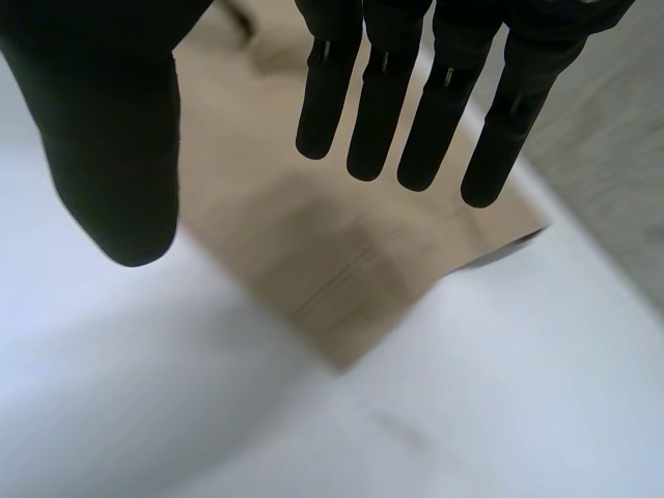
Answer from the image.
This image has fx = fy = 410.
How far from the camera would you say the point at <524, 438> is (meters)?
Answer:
Maybe 0.283 m.
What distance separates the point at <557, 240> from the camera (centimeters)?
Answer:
I'd estimate 53.7 cm.
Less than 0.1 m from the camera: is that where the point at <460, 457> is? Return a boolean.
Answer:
false
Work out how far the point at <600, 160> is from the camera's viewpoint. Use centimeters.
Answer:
Maybe 57.4 cm.
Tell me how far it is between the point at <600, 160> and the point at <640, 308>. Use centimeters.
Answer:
I'd say 21.0 cm.
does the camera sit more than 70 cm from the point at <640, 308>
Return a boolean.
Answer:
false
